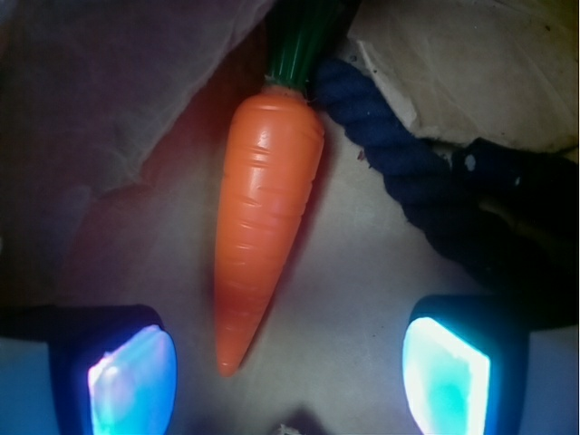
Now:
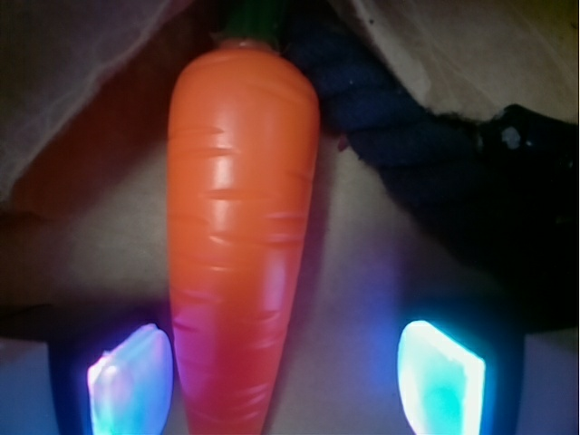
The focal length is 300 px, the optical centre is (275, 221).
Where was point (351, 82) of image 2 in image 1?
[364, 111]
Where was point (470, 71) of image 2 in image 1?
[463, 102]
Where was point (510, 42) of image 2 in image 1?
[504, 76]
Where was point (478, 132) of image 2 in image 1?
[450, 156]
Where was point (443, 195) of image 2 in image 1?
[420, 198]
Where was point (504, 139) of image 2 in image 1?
[466, 163]
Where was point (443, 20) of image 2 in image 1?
[450, 56]
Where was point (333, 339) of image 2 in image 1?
[338, 291]
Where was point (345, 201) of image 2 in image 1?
[357, 194]
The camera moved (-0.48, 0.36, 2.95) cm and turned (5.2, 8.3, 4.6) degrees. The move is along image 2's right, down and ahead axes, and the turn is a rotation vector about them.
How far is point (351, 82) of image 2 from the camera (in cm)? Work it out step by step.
Match in image 1: (364, 111)
Lens distortion: small
With the camera's turn undone = (364, 111) rotated by (-5.2, -8.3, -4.6) degrees = (309, 139)
Parallax in y = 139 - 82 = 57 px
Pixels from centre = 139 - 221 = -82 px
Depth = (focal length * move down - pixels from centre * move ahead) / parallax = (300 * 0.36 - (-82) * 2.95) / 57 = (108 - (-241.9)) / 57 = 349.9 / 57 = 6.1 cm
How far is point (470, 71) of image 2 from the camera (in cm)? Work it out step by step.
Match in image 1: (463, 102)
Lens distortion: too large to triangulate
Estimated depth ~ 6.4 cm
